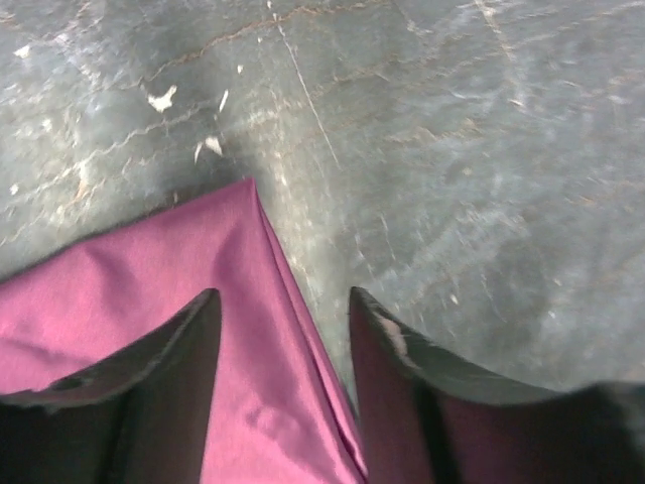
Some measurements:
Checking: how far is the point at x=13, y=92 from my camera right now? Give it in millimetres.
roughly 139 mm

Give the depth of the point at x=324, y=374 relative to the camera. Give it in millimetres.
roughly 240 mm

Tell me the distance from the viewpoint to the point at x=566, y=204. Give it in millimetres.
roughly 249 mm

